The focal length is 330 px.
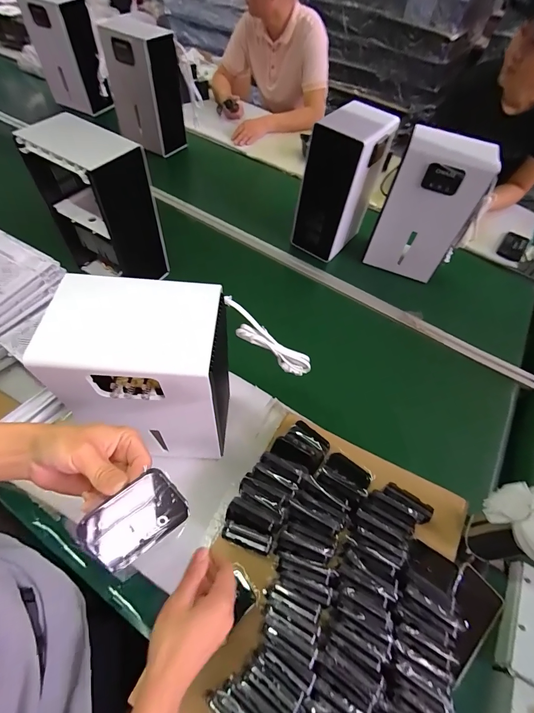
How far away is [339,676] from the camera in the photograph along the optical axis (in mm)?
457

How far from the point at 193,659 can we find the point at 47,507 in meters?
0.396

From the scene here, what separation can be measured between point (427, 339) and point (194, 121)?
1235mm

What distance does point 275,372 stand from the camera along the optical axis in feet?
3.360

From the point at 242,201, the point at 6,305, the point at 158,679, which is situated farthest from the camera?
the point at 242,201

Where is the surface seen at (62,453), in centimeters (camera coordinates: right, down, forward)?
(-19.0, 9.0, 31.6)

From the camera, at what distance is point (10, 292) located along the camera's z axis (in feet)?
2.237

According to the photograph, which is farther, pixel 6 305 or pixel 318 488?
pixel 6 305

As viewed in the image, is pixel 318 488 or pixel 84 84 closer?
pixel 318 488

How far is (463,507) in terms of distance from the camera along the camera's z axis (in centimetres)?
60.8

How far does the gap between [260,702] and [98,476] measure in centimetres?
38.8

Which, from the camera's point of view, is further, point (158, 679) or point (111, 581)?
point (111, 581)

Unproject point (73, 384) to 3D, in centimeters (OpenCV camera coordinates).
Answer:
(-23.6, 3.3, 41.1)

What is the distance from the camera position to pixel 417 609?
0.502m

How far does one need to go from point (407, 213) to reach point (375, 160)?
0.531 feet

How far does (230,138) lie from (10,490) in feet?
4.742

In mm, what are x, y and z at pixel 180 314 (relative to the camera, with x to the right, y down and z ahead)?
(-108, -53, 420)

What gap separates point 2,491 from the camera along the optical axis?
0.606 m

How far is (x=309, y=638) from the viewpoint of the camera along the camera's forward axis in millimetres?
482

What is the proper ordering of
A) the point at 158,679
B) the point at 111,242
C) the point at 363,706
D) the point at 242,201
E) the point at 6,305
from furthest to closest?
the point at 242,201 > the point at 111,242 > the point at 6,305 > the point at 363,706 > the point at 158,679

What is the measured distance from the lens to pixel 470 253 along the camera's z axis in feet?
3.662

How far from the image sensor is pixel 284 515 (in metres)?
0.565

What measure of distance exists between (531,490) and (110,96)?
1.984 meters
